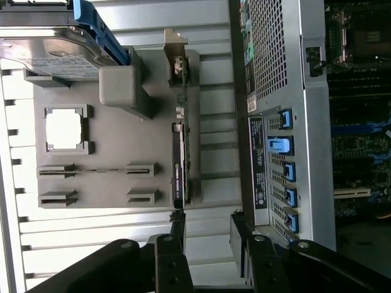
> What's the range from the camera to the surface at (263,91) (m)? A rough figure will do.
0.25m.
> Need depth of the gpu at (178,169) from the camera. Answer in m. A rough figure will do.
0.25m.
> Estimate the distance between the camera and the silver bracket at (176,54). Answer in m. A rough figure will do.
0.23m.
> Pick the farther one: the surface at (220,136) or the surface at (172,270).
The surface at (220,136).
